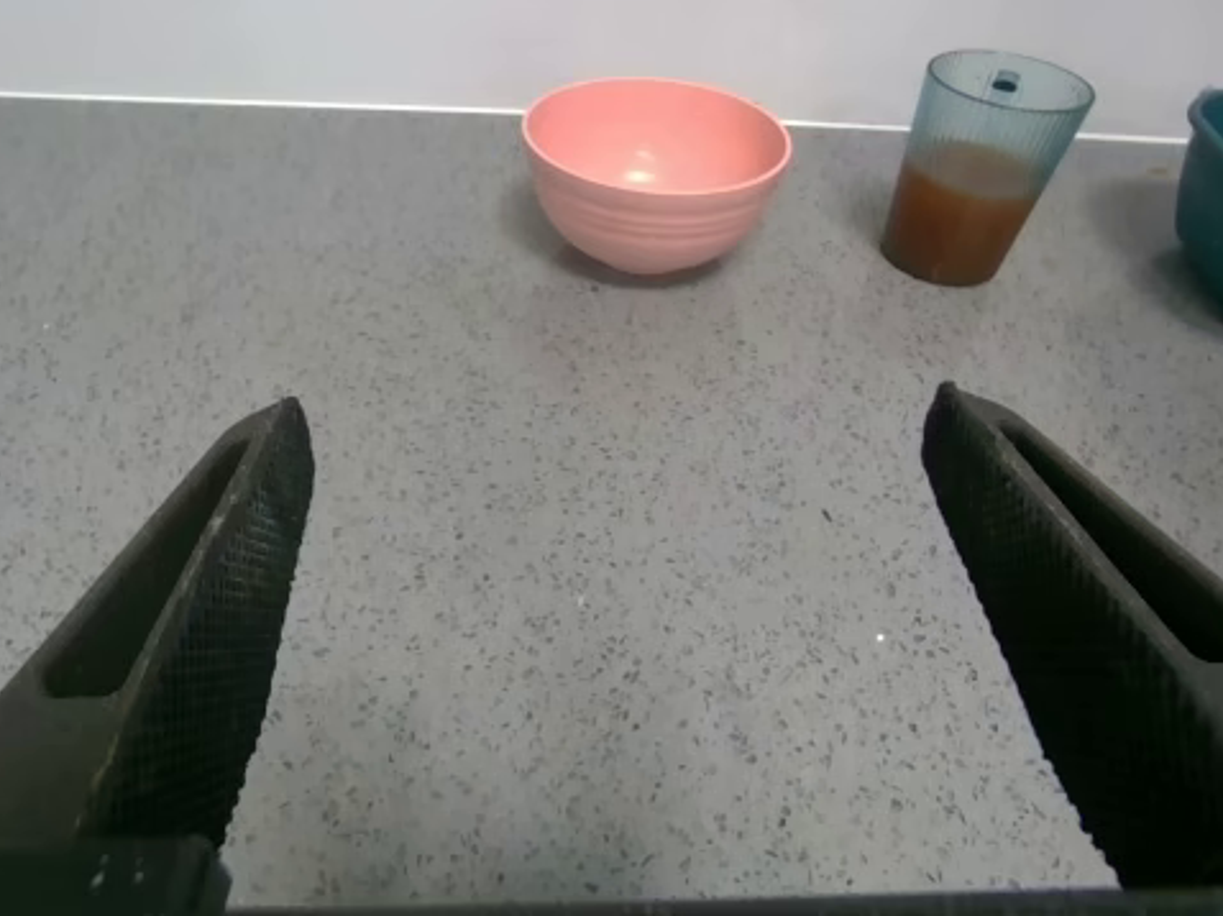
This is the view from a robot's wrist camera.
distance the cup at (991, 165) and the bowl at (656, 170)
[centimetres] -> 19.0 centimetres
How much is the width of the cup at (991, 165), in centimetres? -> 7.4 centimetres
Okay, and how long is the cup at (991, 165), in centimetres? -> 13.0 centimetres
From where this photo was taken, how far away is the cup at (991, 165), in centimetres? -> 43.0 centimetres
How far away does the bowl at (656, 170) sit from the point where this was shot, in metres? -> 0.520 metres
